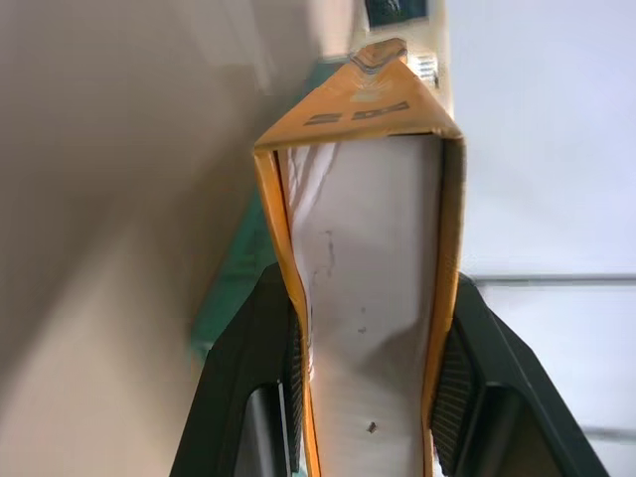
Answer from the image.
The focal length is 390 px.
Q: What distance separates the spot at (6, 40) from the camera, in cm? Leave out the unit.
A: 7.0
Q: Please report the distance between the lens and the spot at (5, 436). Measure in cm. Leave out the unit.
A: 6.9
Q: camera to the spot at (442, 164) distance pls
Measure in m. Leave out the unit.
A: 0.065
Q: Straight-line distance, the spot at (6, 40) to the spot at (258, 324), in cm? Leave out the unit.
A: 6.9
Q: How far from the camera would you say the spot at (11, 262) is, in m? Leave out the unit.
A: 0.070
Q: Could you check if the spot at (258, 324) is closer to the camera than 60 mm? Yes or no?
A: No
